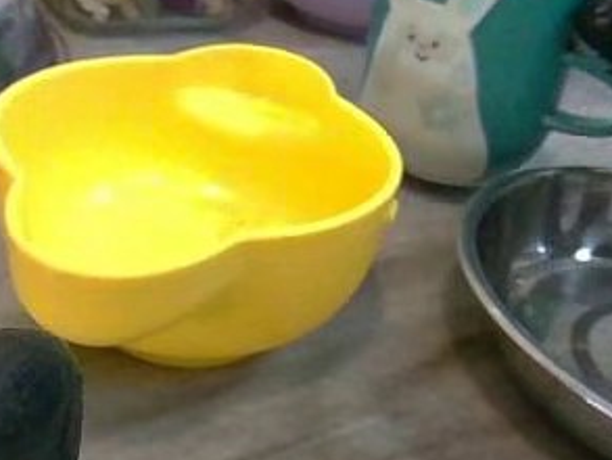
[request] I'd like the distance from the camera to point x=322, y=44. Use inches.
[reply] 18.8
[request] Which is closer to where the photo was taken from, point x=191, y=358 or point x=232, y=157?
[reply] point x=191, y=358
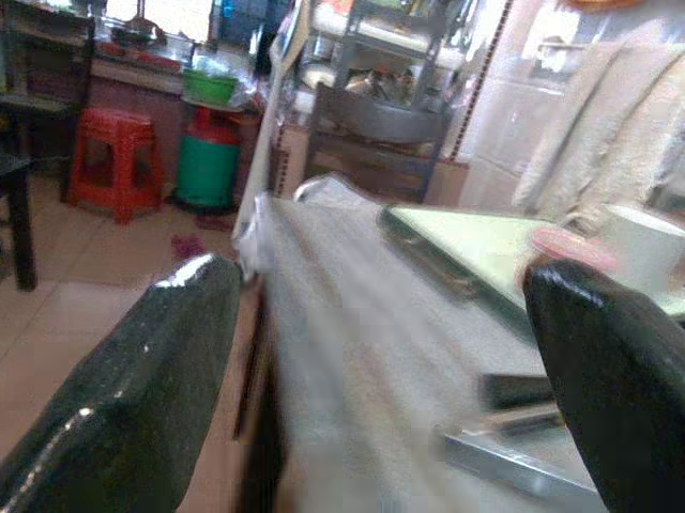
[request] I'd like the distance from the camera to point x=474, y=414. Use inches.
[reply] 10.1
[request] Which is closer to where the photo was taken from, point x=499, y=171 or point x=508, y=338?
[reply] point x=508, y=338
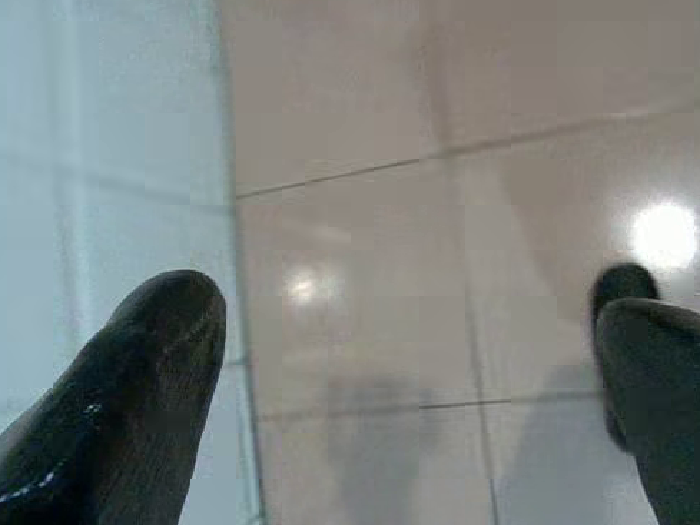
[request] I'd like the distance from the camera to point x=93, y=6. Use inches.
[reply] 24.0
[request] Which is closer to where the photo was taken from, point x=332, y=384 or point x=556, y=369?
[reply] point x=556, y=369
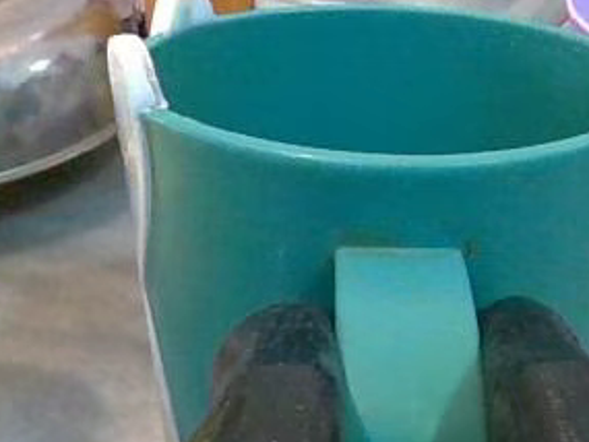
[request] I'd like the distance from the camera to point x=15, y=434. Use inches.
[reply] 8.0
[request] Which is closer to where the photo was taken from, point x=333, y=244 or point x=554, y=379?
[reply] point x=554, y=379
